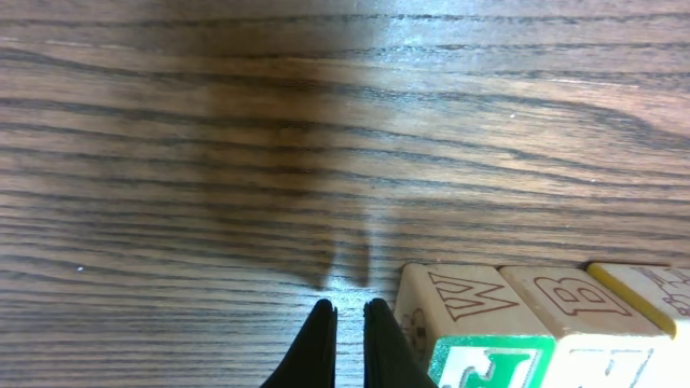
Identify the one closer to the camera: the surface at (387, 349) or the surface at (40, 303).
Answer: the surface at (387, 349)
How far back from the lens is the surface at (637, 363)? Write numbers in words.
Answer: eighty-four millimetres
camera to the surface at (560, 372) distance pls
Write numbers in words.
Answer: eighty-three millimetres
What distance separates the surface at (85, 50) from the camera? Write numbers in words.
Answer: seventy-eight millimetres
Estimate depth: the surface at (301, 176). Write numbers in words.
Answer: ninety-two millimetres
If I'm looking through this camera, how far away is the surface at (610, 373)? Write numbers in words.
Answer: eighty-four millimetres
How far are the surface at (85, 50) and the surface at (560, 372) from each other? Write numbers in words.
Answer: one hundred thirty-three millimetres
